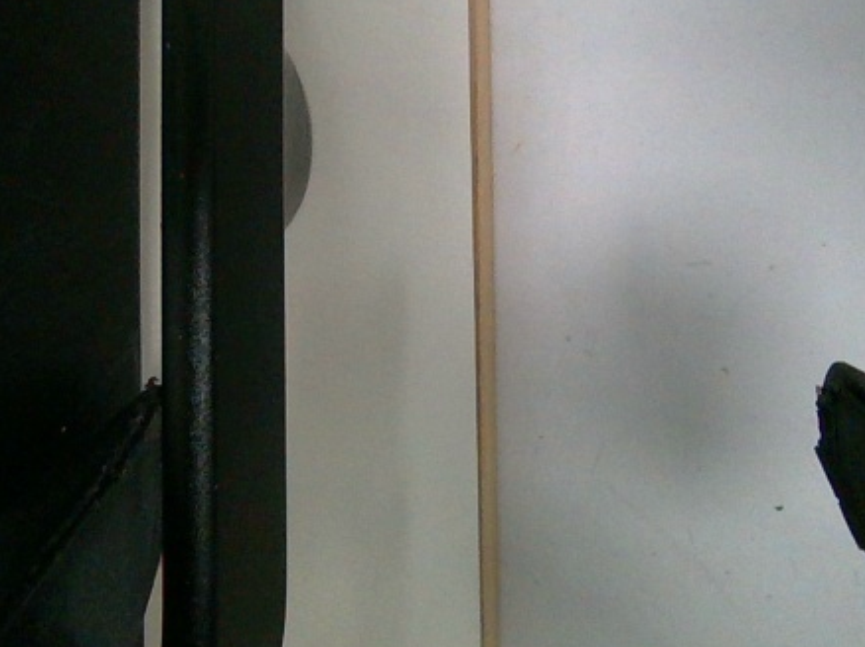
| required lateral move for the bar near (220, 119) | left |
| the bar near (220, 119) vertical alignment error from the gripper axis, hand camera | up: 3 cm |
